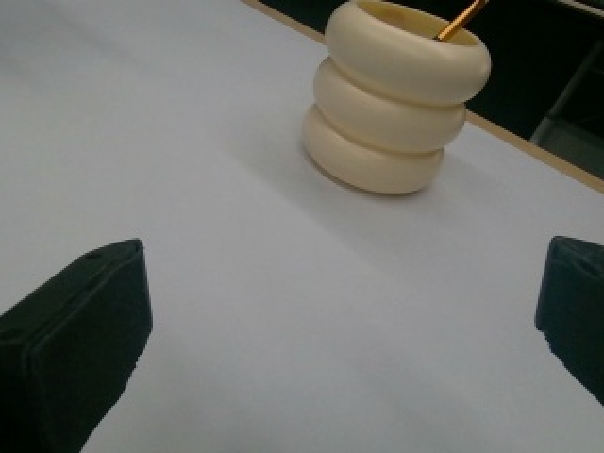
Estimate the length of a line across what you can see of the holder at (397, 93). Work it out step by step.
Real size ~ 9.6 cm
Edge pixels: (314, 80), (464, 119)
Size in pixels = sqrt((464 - 314)**2 + (119 - 80)**2) = 155 px
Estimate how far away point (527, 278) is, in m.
0.25
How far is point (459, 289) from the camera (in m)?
0.23
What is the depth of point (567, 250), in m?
0.08
